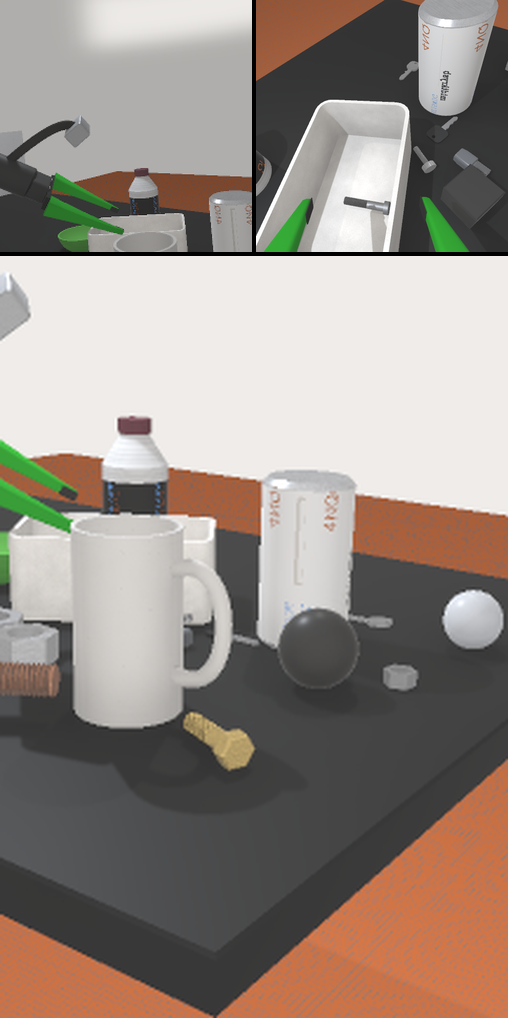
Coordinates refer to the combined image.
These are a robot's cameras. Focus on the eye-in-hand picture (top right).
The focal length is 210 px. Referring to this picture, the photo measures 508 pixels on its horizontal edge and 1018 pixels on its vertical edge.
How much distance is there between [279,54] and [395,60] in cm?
187.3

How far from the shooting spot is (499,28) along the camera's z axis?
35.8cm

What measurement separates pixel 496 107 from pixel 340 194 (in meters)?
0.210

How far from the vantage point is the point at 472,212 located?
0.170 m

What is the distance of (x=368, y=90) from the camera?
12.44 inches

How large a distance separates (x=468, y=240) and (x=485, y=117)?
0.456 feet

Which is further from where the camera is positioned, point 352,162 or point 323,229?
point 352,162

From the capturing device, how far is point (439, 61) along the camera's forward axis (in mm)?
205

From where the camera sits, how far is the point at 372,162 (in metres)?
0.242

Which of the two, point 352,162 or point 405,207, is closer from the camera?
point 405,207

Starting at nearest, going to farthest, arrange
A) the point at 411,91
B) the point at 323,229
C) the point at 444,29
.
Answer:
the point at 444,29, the point at 323,229, the point at 411,91

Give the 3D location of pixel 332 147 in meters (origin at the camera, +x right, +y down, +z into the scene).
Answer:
(-0.060, 0.026, 0.256)

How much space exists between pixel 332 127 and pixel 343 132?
20 mm

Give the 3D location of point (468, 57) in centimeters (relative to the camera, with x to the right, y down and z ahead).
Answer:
(7.8, -6.2, 19.9)

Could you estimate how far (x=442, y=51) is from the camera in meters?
0.195

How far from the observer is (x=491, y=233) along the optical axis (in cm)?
19.0

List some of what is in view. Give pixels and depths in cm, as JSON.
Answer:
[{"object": "bin", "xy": [348, 168], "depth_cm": 24.2}, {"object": "plug", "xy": [468, 159], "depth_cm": 21.8}, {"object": "bolt", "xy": [368, 205], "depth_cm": 20.5}, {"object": "key", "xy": [439, 132], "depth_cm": 25.4}, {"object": "can", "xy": [451, 51], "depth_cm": 19.3}, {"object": "cube", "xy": [471, 195], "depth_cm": 17.8}]

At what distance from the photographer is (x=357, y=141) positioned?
26.2cm
